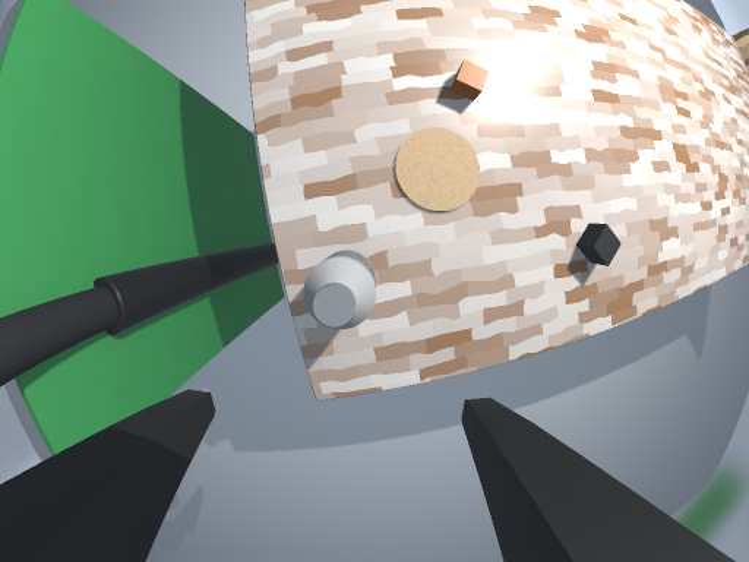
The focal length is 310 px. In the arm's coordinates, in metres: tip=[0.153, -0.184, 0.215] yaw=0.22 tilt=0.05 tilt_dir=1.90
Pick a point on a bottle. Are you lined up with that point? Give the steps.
Bottle: pixel (340, 297)
Going straight down, the gripper lands at: (356, 294)
Offset right in the picture ≈ -0.011 m
Offset up in the picture ≈ 0.002 m
Picture right, in the arm's axes = (cos(yaw), sin(yaw)) = (cos(0.22), sin(0.22)) = (0.976, 0.218)
Picture up, in the arm's axes = (-sin(yaw), cos(yaw)) = (-0.218, 0.976)
Move = offset right × picture right + offset up × picture up = -0.011 × (0.976, 0.218) + 0.002 × (-0.218, 0.976) = (-0.011, 0.000) m
Goal = tip + move = (0.153, -0.184) + (-0.011, 0.000) = (0.142, -0.184) m
Length of the move = √((-0.011)² + 0.000²) = 0.011 m
Lined up (within 0.02 m)? 0.011 < 0.02, so yes
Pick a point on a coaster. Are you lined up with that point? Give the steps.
Coaster: pixel (438, 169)
Going straight down, the gripper lands at: (356, 294)
Offset right in the picture ≈ 0.085 m
Offset up in the picture ≈ 0.119 m
Picture right, in the arm's axes = (cos(yaw), sin(yaw)) = (cos(0.22), sin(0.22)) = (0.976, 0.218)
Picture up, in the arm's axes = (-sin(yaw), cos(yaw)) = (-0.218, 0.976)
Move = offset right × picture right + offset up × picture up = 0.085 × (0.976, 0.218) + 0.119 × (-0.218, 0.976) = (0.057, 0.135) m
Goal = tip + move = (0.153, -0.184) + (0.057, 0.135) = (0.210, -0.049) m
Length of the move = √(0.057² + 0.135²) = 0.147 m
Lined up (within 0.02 m)? 0.147 ≥ 0.02, so no
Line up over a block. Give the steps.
Block: pixel (468, 81)
Going straight down, the gripper lands at: (356, 294)
Offset right in the picture ≈ 0.117 m
Offset up in the picture ≈ 0.222 m
Picture right, in the arm's axes = (cos(yaw), sin(yaw)) = (cos(0.22), sin(0.22)) = (0.976, 0.218)
Picture up, in the arm's axes = (-sin(yaw), cos(yaw)) = (-0.218, 0.976)
Move = offset right × picture right + offset up × picture up = 0.117 × (0.976, 0.218) + 0.222 × (-0.218, 0.976) = (0.066, 0.242) m
Goal = tip + move = (0.153, -0.184) + (0.066, 0.242) = (0.219, 0.058) m
Length of the move = √(0.066² + 0.242²) = 0.251 m
Lined up already (within 0.02 m)? 0.251 ≥ 0.02, so no
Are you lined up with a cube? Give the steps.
Cube: pixel (599, 243)
Going straight down, the gripper lands at: (356, 294)
Offset right in the picture ≈ 0.290 m
Offset up in the picture ≈ 0.046 m
Picture right, in the arm's axes = (cos(yaw), sin(yaw)) = (cos(0.22), sin(0.22)) = (0.976, 0.218)
Picture up, in the arm's axes = (-sin(yaw), cos(yaw)) = (-0.218, 0.976)
Move = offset right × picture right + offset up × picture up = 0.290 × (0.976, 0.218) + 0.046 × (-0.218, 0.976) = (0.273, 0.108) m
Goal = tip + move = (0.153, -0.184) + (0.273, 0.108) = (0.426, -0.076) m
Length of the move = √(0.273² + 0.108²) = 0.294 m
Lined up (within 0.02 m)? 0.294 ≥ 0.02, so no
